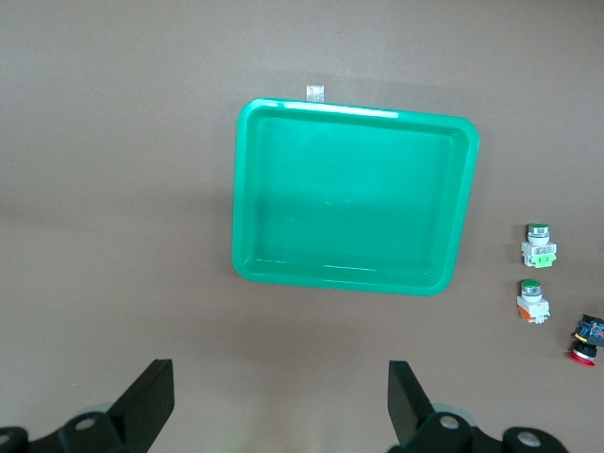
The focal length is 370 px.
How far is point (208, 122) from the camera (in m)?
0.518
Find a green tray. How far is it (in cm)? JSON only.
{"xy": [353, 193], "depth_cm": 54.6}
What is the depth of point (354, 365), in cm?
62.9
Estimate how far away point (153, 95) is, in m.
0.509
